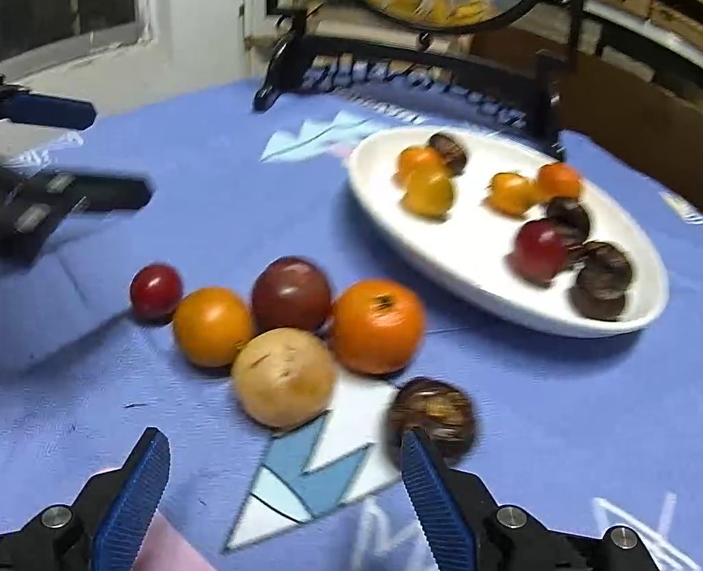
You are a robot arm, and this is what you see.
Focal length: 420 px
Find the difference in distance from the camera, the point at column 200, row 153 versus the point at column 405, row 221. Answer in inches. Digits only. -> 3.1
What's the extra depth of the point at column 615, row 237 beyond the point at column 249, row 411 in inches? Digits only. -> 6.0
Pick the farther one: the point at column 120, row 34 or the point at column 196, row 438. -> point at column 120, row 34
